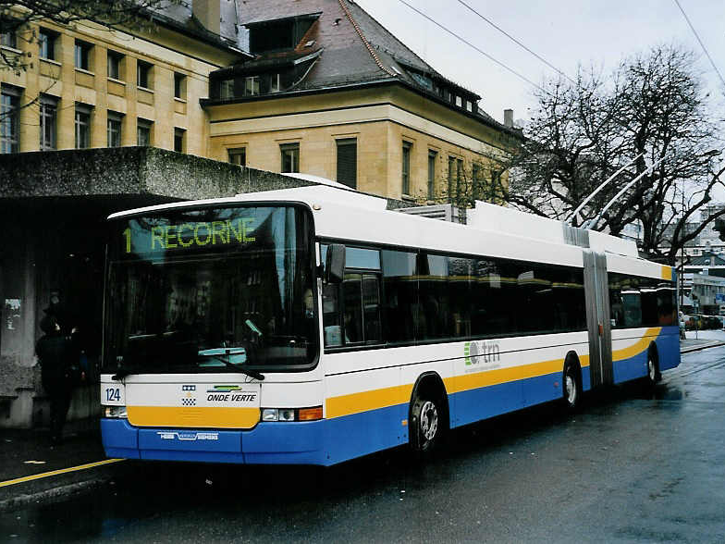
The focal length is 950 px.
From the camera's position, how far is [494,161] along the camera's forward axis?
36.5 metres

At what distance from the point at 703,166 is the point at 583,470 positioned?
85.8 feet

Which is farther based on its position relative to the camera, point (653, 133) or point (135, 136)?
point (135, 136)

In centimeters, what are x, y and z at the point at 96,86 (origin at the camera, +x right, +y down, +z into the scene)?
(-994, -693, 3556)

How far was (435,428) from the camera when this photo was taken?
34.5 feet

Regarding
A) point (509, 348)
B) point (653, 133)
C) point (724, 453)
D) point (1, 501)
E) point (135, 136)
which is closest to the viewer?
point (1, 501)

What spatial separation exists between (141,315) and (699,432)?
25.0 ft

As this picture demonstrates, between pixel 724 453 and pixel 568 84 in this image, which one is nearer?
pixel 724 453

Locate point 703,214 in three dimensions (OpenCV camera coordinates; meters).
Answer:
(13.50, -2.29, 37.69)

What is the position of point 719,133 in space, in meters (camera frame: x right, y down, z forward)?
(11.86, -4.59, 31.58)

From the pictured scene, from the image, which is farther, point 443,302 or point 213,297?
point 443,302

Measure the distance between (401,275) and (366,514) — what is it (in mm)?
3040

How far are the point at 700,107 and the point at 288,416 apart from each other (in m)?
27.5

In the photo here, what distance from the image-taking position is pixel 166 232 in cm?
887

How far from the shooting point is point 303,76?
43344mm

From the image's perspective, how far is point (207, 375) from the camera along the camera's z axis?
27.5ft

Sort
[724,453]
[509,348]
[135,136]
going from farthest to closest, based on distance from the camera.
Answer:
1. [135,136]
2. [509,348]
3. [724,453]

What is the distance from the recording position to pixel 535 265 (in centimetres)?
1420

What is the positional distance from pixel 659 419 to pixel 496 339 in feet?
11.1

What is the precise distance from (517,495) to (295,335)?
2449 millimetres

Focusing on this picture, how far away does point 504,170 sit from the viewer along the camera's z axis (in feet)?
116

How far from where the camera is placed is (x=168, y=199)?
11562 mm

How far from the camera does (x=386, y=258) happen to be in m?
9.84
